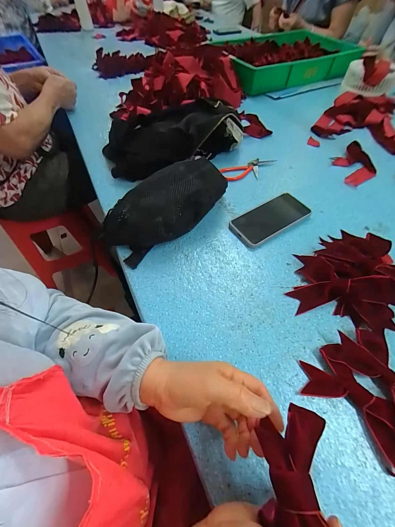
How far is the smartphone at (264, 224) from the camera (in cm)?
45.1
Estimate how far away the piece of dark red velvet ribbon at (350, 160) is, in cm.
56.7
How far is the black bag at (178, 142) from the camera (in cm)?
55.7
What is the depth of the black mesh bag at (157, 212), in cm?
42.3
